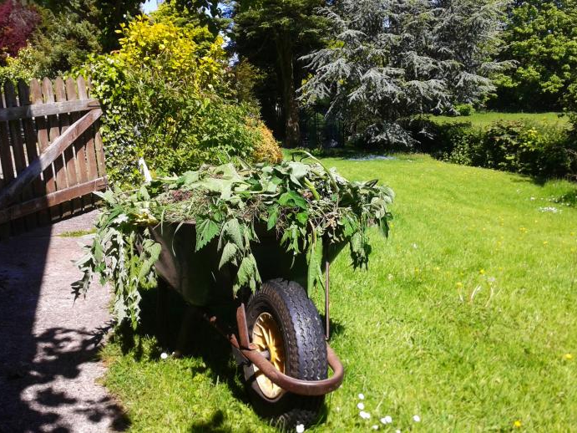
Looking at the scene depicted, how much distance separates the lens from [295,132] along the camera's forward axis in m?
20.6

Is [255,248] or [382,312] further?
[382,312]

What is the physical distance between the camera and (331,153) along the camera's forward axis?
57.5 feet

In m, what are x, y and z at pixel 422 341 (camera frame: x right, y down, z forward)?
(0.91, 0.85, 3.26)

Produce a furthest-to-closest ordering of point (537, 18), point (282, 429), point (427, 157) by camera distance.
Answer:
point (537, 18)
point (427, 157)
point (282, 429)

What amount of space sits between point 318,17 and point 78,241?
1692cm

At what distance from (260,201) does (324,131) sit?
61.7 feet

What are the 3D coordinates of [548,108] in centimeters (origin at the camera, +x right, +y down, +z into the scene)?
(2192, -913, 4071)

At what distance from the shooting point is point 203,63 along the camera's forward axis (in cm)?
700

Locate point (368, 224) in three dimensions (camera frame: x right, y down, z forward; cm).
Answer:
(41, 4, 246)

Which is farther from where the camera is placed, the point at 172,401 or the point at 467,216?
the point at 467,216

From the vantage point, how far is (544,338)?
3.34 m

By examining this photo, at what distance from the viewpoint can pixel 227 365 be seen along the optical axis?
2.99 m

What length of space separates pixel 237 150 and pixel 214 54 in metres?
2.94

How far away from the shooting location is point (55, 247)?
520cm

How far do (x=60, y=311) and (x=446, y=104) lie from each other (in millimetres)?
15289

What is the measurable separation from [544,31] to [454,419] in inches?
1861

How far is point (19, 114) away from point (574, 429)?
585cm

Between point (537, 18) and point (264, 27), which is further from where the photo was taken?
point (537, 18)

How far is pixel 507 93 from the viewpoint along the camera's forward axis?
136 feet

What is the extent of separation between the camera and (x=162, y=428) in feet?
7.79

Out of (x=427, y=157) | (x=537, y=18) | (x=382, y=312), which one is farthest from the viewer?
(x=537, y=18)

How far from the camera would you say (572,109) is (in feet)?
35.9
